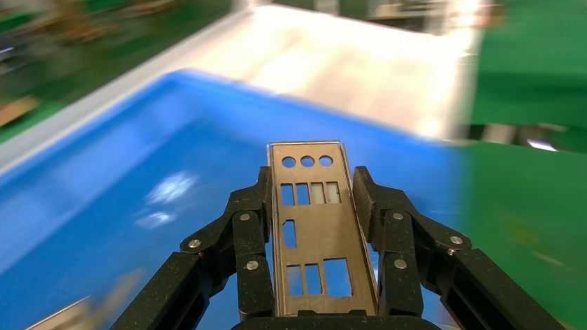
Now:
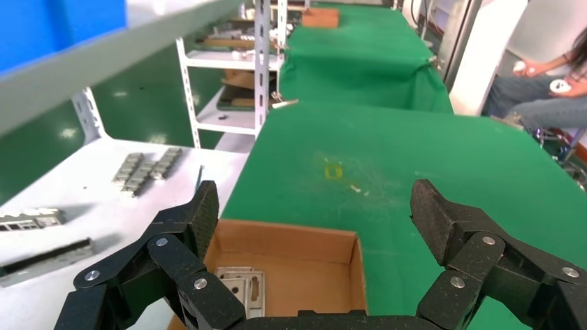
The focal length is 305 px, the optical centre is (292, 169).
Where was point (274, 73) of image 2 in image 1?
hidden
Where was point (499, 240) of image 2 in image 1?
on the gripper
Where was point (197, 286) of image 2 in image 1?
on the gripper
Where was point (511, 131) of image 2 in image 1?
out of view
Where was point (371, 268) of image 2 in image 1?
out of view
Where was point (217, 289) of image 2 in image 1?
on the gripper
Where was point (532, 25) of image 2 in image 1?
out of view
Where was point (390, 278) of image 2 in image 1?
out of view
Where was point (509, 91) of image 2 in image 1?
out of view
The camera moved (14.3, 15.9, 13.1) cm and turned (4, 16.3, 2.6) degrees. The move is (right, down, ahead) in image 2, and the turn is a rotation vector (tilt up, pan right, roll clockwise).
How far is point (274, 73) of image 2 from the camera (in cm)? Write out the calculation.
Match in image 1: hidden, so can't triangulate
Estimated depth ≈ 166.3 cm
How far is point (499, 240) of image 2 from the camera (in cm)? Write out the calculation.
Match in image 1: it moves with the camera, so can't triangulate
Estimated depth ≈ 10.4 cm
